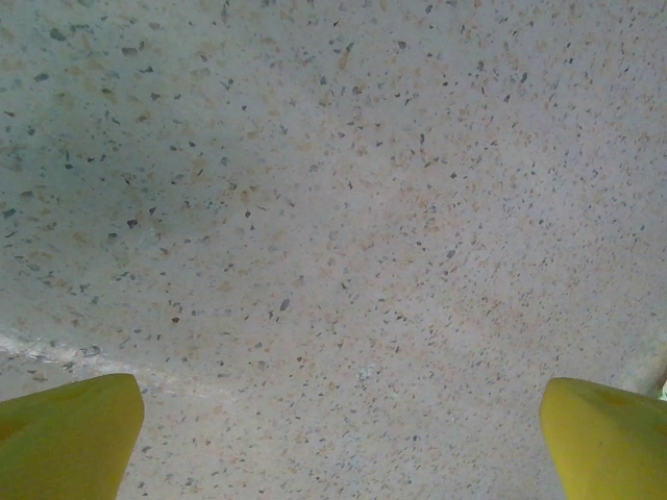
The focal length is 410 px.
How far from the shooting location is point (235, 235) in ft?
0.465

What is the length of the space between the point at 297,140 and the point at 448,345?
0.142m

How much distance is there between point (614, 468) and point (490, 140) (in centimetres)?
14.2

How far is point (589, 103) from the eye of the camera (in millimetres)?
201

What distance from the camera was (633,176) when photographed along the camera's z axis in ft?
0.798

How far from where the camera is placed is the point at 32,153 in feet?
0.352

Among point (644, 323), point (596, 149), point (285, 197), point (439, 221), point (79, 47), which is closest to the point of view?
point (79, 47)

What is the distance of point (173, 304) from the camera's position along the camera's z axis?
0.141 m

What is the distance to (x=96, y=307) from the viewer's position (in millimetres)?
129

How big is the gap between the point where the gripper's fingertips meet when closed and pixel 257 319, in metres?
0.073

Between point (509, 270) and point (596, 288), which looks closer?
point (509, 270)

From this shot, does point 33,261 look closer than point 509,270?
Yes

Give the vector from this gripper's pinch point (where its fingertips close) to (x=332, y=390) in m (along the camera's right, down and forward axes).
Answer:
(-0.002, 0.033, 0.100)

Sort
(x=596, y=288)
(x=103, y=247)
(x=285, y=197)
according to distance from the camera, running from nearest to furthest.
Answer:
(x=103, y=247) < (x=285, y=197) < (x=596, y=288)

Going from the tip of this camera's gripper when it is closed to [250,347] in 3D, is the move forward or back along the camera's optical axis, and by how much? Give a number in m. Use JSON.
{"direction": "forward", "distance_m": 0.069}

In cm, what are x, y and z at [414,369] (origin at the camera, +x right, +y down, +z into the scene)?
(4.3, 6.4, 21.5)

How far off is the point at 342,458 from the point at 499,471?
166mm

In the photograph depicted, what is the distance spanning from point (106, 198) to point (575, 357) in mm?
319

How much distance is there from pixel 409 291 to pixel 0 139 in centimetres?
15.7

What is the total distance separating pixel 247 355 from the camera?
6.41 inches

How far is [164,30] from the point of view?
11.1 cm

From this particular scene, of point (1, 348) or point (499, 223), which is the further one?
point (499, 223)

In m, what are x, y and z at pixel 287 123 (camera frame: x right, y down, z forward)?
(-0.016, -0.042, 0.136)

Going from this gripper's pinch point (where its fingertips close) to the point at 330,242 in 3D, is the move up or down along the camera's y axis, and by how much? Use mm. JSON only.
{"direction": "up", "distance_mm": 37}

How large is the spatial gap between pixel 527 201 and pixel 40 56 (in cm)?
20.5

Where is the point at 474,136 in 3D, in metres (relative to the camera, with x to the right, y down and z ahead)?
(0.061, -0.049, 0.175)

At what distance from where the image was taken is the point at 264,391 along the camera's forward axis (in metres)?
0.174
